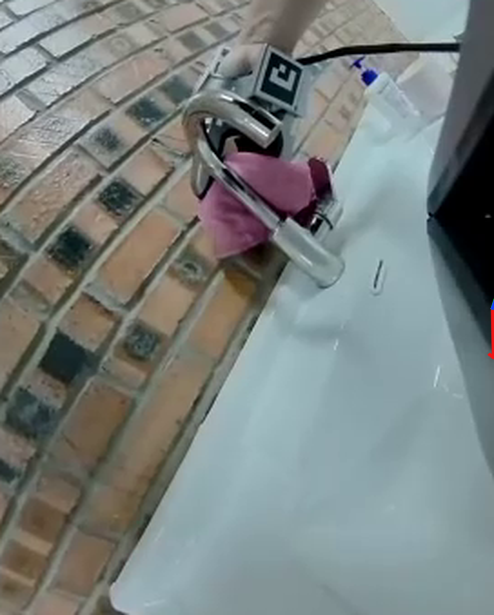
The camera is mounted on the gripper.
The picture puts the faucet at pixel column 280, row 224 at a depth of 30.7 centimetres.
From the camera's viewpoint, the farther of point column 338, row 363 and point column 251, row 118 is point column 338, row 363.
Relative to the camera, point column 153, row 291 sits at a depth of 31.9 centimetres.
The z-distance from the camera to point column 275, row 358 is 34.8 centimetres.
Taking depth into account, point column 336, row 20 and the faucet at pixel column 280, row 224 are 79.7 centimetres apart.
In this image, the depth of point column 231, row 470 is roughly 30.4 centimetres.
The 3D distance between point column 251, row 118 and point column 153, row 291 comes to 22.4 centimetres.
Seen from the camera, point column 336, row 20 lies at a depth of 49.9 centimetres.
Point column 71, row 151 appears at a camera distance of 27.0 centimetres.
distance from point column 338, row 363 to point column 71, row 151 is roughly 39.5 centimetres
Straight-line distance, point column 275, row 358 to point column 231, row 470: 13.8 centimetres.
